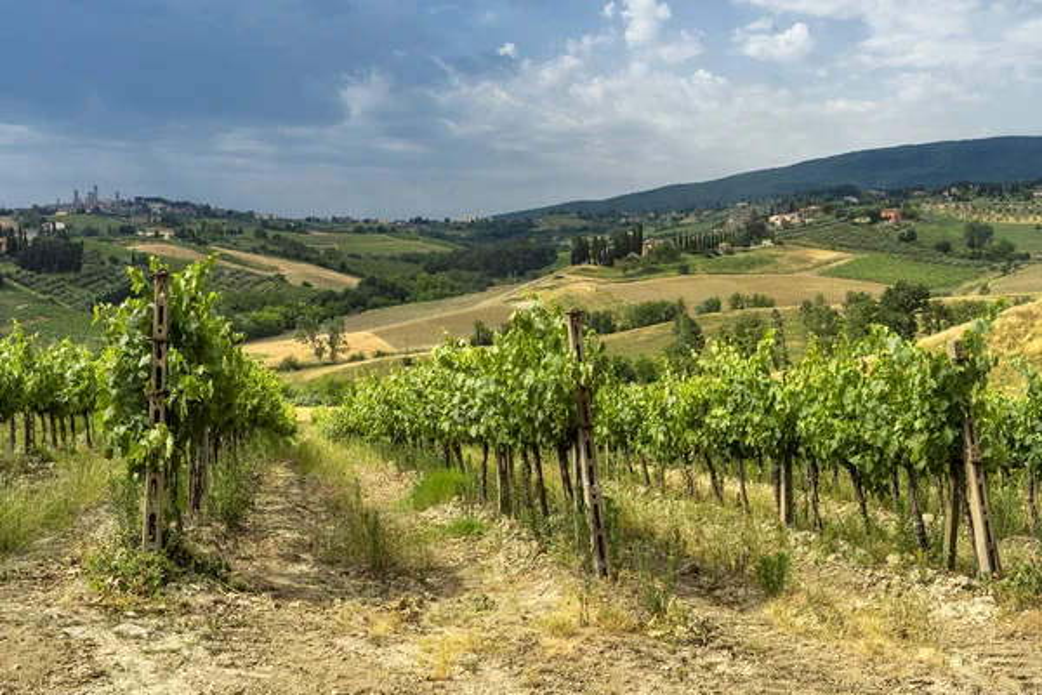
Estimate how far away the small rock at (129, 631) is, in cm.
625.0
